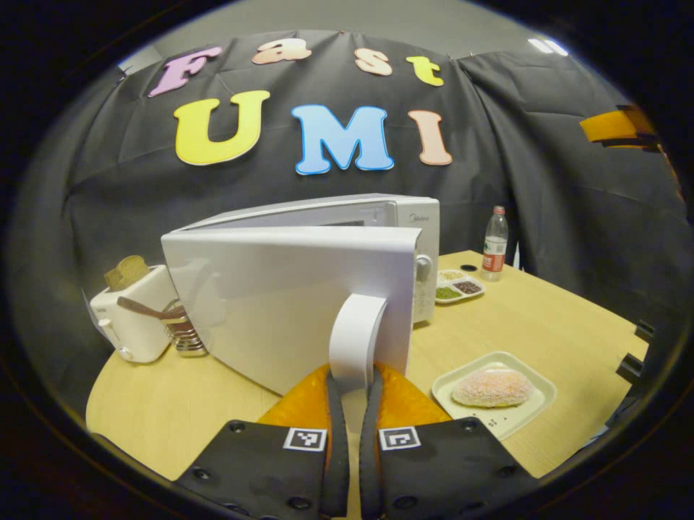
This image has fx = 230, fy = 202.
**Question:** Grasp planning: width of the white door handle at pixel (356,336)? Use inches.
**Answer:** 0.9 in

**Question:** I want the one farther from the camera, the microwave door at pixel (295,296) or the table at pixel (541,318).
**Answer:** The table

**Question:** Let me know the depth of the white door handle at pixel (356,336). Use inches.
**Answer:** 4.3 in

